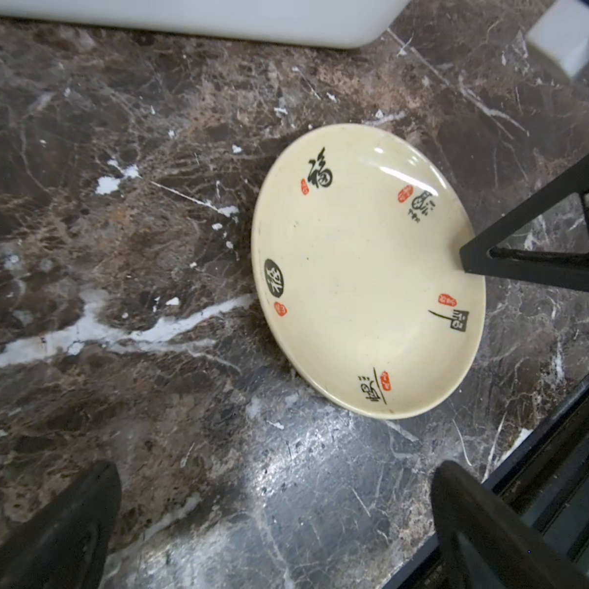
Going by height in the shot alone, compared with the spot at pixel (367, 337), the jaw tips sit lower.
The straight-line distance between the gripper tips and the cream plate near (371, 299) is 12 centimeters.
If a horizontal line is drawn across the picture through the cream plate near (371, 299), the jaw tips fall below it.
